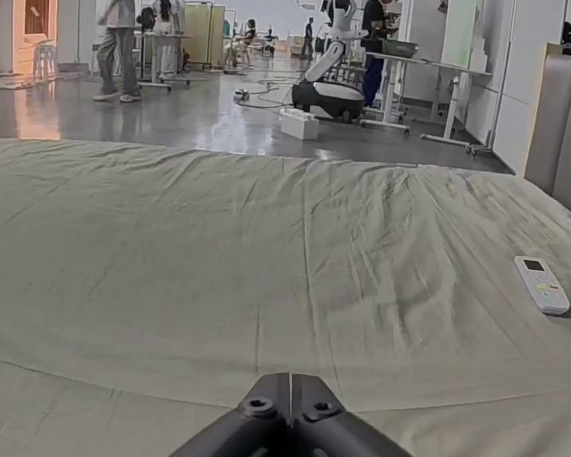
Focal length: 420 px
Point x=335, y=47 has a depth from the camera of 3.74 meters.
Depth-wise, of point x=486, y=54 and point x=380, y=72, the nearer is point x=486, y=54.
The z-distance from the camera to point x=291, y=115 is 3.28 meters.
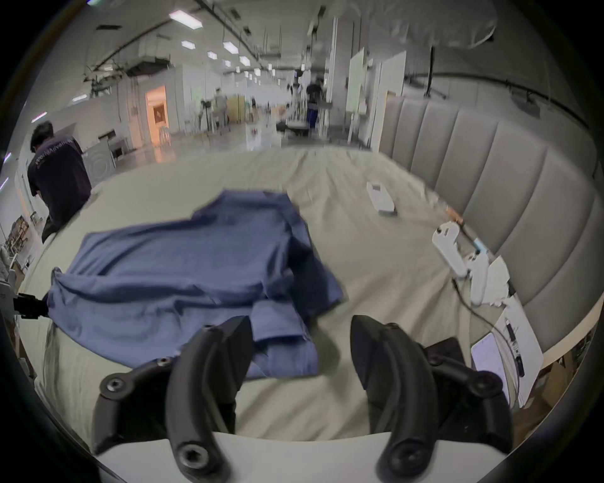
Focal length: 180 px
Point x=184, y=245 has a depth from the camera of 0.28 meters.
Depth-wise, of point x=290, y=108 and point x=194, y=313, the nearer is point x=194, y=313.
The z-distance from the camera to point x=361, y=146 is 3.08 meters.
